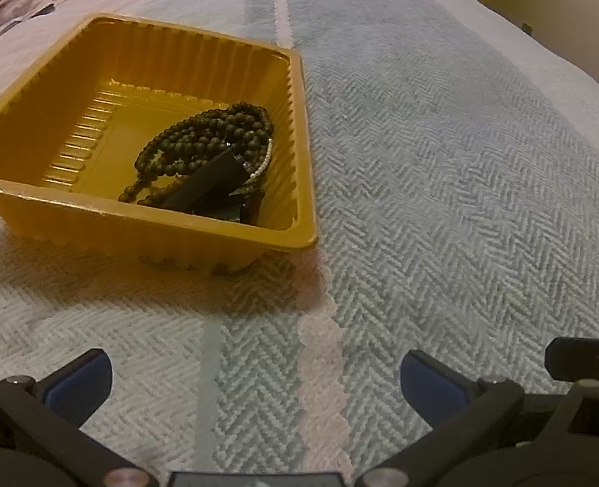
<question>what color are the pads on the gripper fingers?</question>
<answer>dark blue</answer>
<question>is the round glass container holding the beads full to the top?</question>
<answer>The beads are in a squarish plastic tray, not a round glass container, and it's mostly empty.</answer>
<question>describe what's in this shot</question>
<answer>A yellow plastic tray with dark beaded strands and a black object in it sits on a grey and white herringbone fabric, with gripper fingers at the bottom edge.</answer>
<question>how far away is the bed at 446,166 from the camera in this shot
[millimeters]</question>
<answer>370</answer>
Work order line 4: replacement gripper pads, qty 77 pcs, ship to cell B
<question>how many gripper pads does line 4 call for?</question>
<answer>Line 4 calls for 77 pcs.</answer>
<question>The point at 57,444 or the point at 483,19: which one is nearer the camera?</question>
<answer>point at 57,444</answer>
